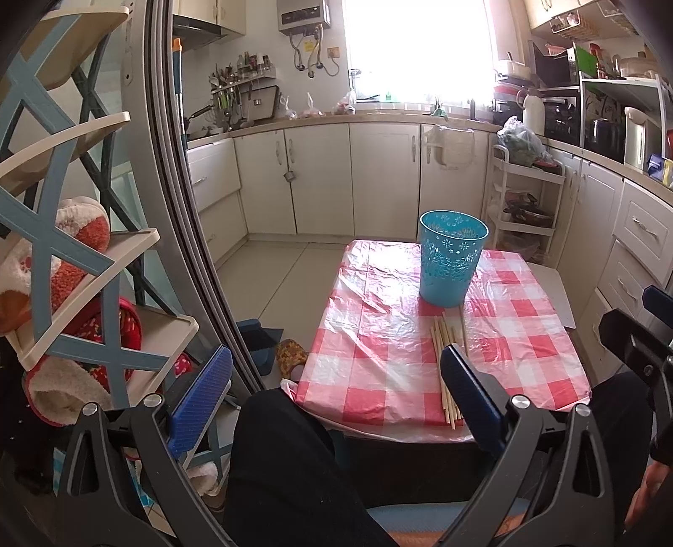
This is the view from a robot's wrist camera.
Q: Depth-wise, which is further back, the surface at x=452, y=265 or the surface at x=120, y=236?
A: The surface at x=452, y=265 is further.
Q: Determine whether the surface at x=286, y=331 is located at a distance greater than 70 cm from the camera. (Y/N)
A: Y
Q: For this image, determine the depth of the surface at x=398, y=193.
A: 133.7 cm or so.
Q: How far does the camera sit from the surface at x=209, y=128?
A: I'd estimate 160.3 cm.
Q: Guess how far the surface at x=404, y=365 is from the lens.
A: 37.4 cm or so.
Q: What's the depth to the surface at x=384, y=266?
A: 61.3 cm or so.
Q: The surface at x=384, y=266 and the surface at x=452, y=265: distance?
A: roughly 21.4 cm
